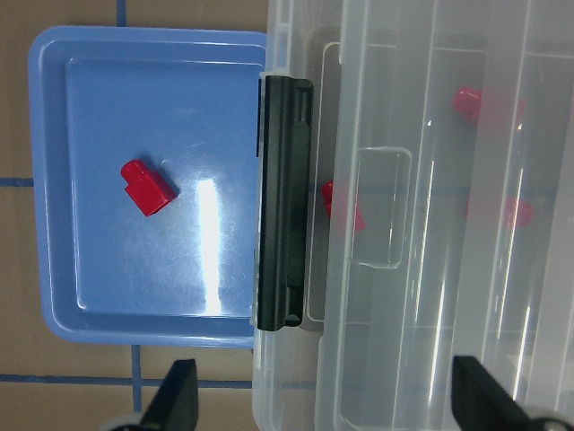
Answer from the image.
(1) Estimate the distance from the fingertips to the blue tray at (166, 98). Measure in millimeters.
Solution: Approximately 366 millimeters.
